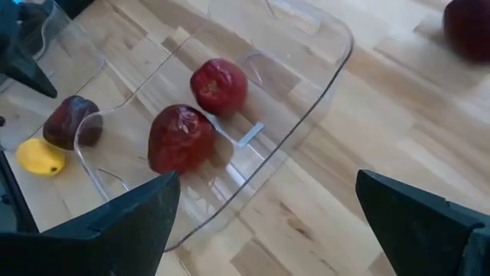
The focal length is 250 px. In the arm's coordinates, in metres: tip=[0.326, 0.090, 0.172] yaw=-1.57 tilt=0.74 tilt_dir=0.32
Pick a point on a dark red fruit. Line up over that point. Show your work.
Dark red fruit: at (77, 107)
Going straight down, the gripper lands at: (305, 209)
Offset right in the picture ≈ -0.303 m
Offset up in the picture ≈ 0.140 m
Picture right, in the arm's axes = (cos(yaw), sin(yaw)) = (cos(-1.57), sin(-1.57)) = (0.001, -1.000)
Picture up, in the arm's axes = (-sin(yaw), cos(yaw)) = (1.000, 0.001)
Move = offset right · picture right + offset up · picture up = -0.303 · (0.001, -1.000) + 0.140 · (1.000, 0.001) = (0.140, 0.303) m
New position = tip + move = (0.326, 0.090) + (0.140, 0.303) = (0.466, 0.393) m
Length of the move = √(0.140² + 0.303²) = 0.334 m
Lined up to begin with (within 0.02 m)? 0.334 ≥ 0.02, so no
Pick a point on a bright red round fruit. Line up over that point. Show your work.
Bright red round fruit: at (218, 80)
Going straight down, the gripper lands at: (305, 209)
Offset right in the picture ≈ -0.077 m
Offset up in the picture ≈ 0.131 m
Picture right, in the arm's axes = (cos(yaw), sin(yaw)) = (cos(-1.57), sin(-1.57)) = (0.001, -1.000)
Picture up, in the arm's axes = (-sin(yaw), cos(yaw)) = (1.000, 0.001)
Move = offset right · picture right + offset up · picture up = -0.077 · (0.001, -1.000) + 0.131 · (1.000, 0.001) = (0.131, 0.077) m
New position = tip + move = (0.326, 0.090) + (0.131, 0.077) = (0.457, 0.167) m
Length of the move = √(0.131² + 0.077²) = 0.152 m
Lined up to begin with (within 0.02 m)? 0.152 ≥ 0.02, so no
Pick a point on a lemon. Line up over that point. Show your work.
Lemon: at (41, 158)
Going straight down, the gripper lands at: (305, 209)
Offset right in the picture ≈ -0.355 m
Offset up in the picture ≈ 0.071 m
Picture right, in the arm's axes = (cos(yaw), sin(yaw)) = (cos(-1.57), sin(-1.57)) = (0.001, -1.000)
Picture up, in the arm's axes = (-sin(yaw), cos(yaw)) = (1.000, 0.001)
Move = offset right · picture right + offset up · picture up = -0.355 · (0.001, -1.000) + 0.071 · (1.000, 0.001) = (0.071, 0.355) m
New position = tip + move = (0.326, 0.090) + (0.071, 0.355) = (0.397, 0.445) m
Length of the move = √(0.071² + 0.355²) = 0.362 m
Lined up to begin with (within 0.02 m)? 0.362 ≥ 0.02, so no
